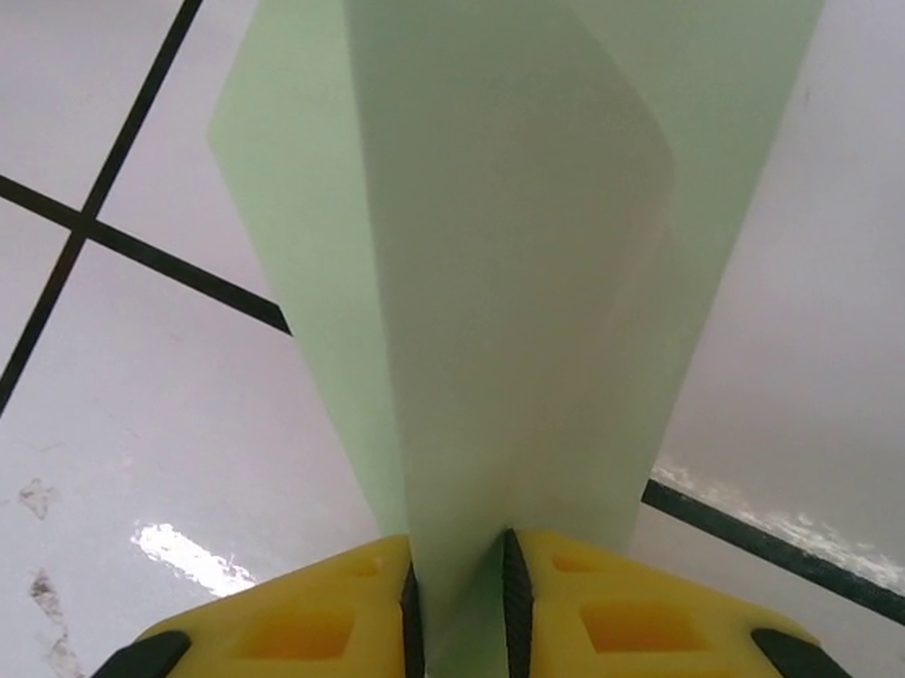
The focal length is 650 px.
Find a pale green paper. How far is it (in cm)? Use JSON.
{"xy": [492, 143], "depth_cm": 11.2}
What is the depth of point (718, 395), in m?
0.103
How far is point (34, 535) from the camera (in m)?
0.119
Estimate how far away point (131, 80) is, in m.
0.126
